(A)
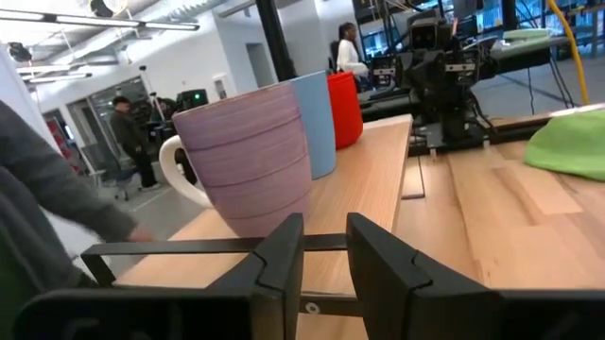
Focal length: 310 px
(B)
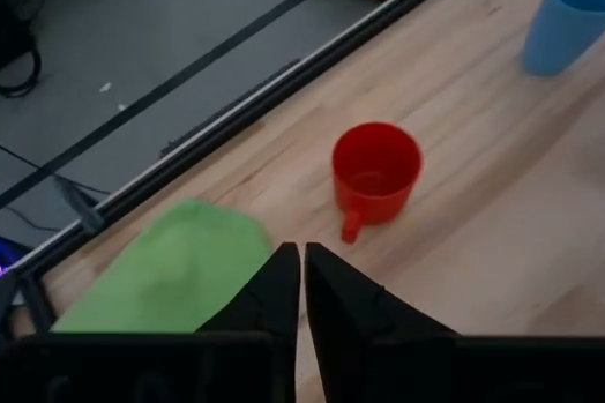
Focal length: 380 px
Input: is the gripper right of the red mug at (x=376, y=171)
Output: No
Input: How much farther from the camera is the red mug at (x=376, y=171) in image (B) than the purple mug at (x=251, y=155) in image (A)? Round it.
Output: 25 centimeters
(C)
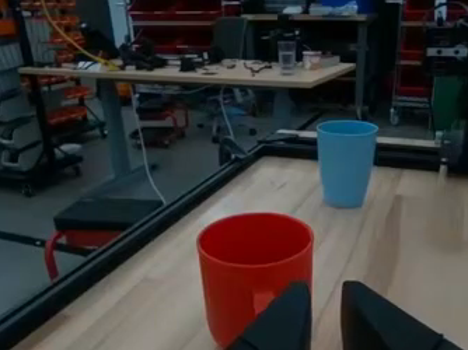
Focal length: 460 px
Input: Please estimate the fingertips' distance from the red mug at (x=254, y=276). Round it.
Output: Roughly 19 centimeters
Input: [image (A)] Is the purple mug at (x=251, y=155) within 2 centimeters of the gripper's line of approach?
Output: No
